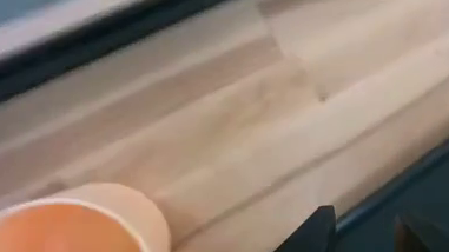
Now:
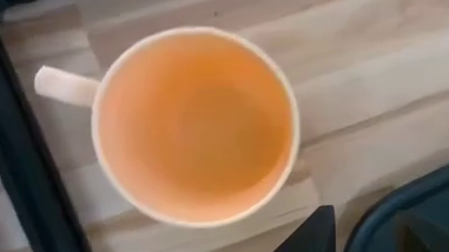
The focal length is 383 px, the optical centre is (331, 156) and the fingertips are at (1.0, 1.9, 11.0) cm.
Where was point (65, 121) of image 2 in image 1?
out of view
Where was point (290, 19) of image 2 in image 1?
[151, 127]
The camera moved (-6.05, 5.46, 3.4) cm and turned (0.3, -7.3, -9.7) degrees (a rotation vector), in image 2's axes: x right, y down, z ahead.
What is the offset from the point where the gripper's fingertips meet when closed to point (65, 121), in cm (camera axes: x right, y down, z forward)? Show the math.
In image 1: out of view, so can't triangulate
Estimated depth ≈ 23.9 cm
Right of the camera ≈ -16.8 cm
Down from the camera ≈ -2.2 cm
From the fingertips = (right, down, depth) - fingertips = (-16.8, -2.2, 23.9) - (1.0, 1.9, 11.0) = (-17.8, -4.1, 12.9) cm
If I closed now, would that point be between the fingertips? no
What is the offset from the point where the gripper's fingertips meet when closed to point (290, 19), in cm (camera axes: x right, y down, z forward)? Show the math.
In image 1: (151, 127)
Lens distortion: small
Without the rotation = (151, 127) rotated by (-0.3, 7.3, 9.7) degrees = (214, 106)
Disparity in y = 106 - 19 = 87 px
Pixels from centre = 106 - 156 = -50 px
Depth = (focal length × move down - pixels from centre × move ahead) / disparity = (383 × 5.46 - (-50) × 3.4) / 87 = (2091.18 - (-170)) / 87 = 2261.18 / 87 = 26.0 cm
Right of the camera = (x - centre x) × depth / focal length = (290 - 331) × 26.0 / 383 = -2.8 cm
Down from the camera = (y - centre y) × depth / focal length = (19 - 156) × 26.0 / 383 = -9.3 cm
From the fingertips = (right, down, depth) - fingertips = (-2.8, -9.3, 26.0) - (1.0, 1.9, 11.0) = (-3.8, -11.2, 15.0) cm
If I closed now, would that point be between the fingertips? no
